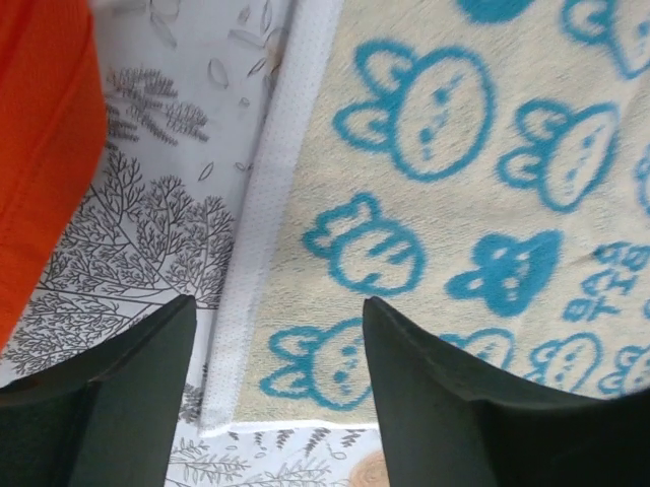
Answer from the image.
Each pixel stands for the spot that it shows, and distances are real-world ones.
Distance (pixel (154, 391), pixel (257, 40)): 10.9 centimeters
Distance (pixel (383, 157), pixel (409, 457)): 11.0 centimeters
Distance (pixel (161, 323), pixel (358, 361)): 12.1 centimeters
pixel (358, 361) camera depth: 21.0 centimeters
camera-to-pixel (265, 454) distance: 21.1 centimeters
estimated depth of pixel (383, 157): 17.3 centimeters
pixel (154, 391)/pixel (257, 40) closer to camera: Pixel (154, 391)
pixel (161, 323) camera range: 11.0 centimeters
